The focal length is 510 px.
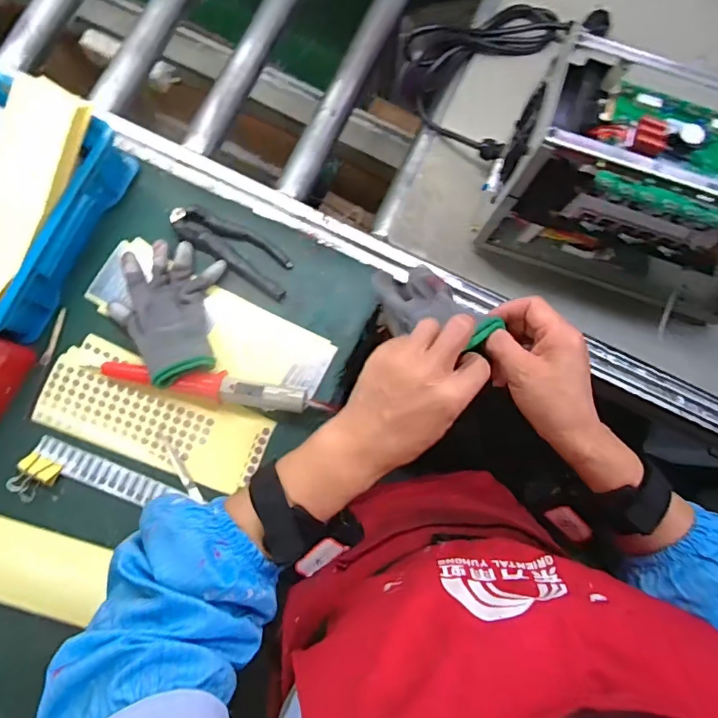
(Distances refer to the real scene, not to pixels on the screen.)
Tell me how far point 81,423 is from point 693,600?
0.630 m

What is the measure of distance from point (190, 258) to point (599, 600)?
22.31 inches

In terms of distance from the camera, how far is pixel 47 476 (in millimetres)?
591

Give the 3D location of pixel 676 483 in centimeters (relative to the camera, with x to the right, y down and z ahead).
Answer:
(88.1, 34.4, 140.5)

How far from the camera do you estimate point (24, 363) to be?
611 millimetres

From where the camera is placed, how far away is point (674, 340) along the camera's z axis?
738 mm

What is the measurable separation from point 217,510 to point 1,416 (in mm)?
413

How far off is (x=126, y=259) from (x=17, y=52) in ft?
1.295

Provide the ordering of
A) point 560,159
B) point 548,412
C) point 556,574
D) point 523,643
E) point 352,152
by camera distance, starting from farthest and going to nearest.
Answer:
1. point 352,152
2. point 560,159
3. point 548,412
4. point 556,574
5. point 523,643

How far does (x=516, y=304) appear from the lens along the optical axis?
1.323ft

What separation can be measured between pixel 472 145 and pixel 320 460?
532 mm

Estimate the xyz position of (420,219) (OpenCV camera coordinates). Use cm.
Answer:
(8.5, -19.3, 70.0)

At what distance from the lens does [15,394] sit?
0.610 metres

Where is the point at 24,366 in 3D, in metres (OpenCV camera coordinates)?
(-0.403, 0.009, 0.612)

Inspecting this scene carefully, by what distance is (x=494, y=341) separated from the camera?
40.2 centimetres

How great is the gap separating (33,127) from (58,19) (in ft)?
0.870

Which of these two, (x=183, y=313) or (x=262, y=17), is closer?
(x=183, y=313)

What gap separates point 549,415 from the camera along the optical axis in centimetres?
37.5

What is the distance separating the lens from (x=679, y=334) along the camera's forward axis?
732 mm

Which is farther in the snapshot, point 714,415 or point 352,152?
point 352,152

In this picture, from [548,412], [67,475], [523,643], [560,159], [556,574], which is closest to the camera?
[523,643]

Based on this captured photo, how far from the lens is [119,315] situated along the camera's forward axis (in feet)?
2.046

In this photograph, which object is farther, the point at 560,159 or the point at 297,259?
the point at 297,259
